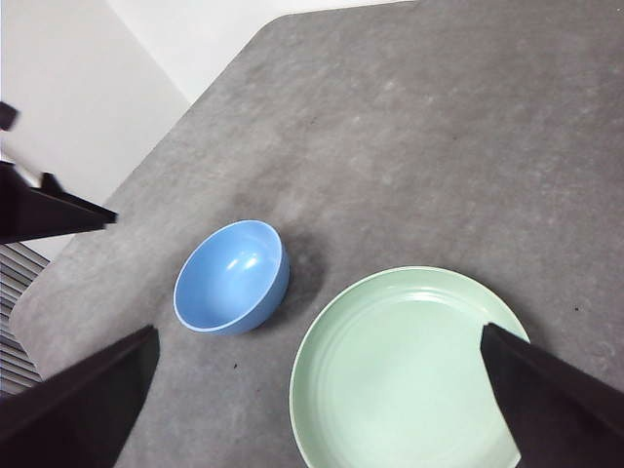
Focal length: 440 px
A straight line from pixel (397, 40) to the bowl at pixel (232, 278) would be 451 mm long.
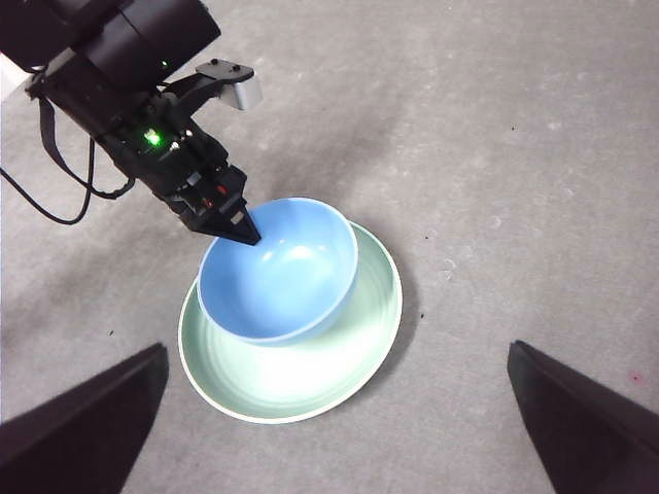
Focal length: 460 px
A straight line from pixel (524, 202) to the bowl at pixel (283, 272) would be 237 mm long.
